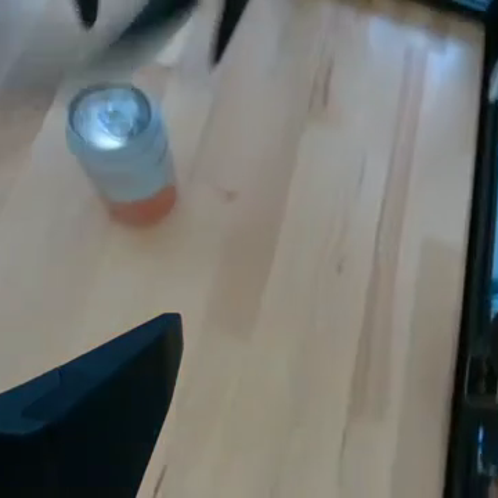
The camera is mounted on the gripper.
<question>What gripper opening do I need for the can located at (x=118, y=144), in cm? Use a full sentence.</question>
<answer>A gripper closing on the can located at (x=118, y=144) needs an opening of about 6.1 centimetres.</answer>
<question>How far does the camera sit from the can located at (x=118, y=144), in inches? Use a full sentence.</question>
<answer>From the lens, the can located at (x=118, y=144) is about 11.4 inches away.</answer>
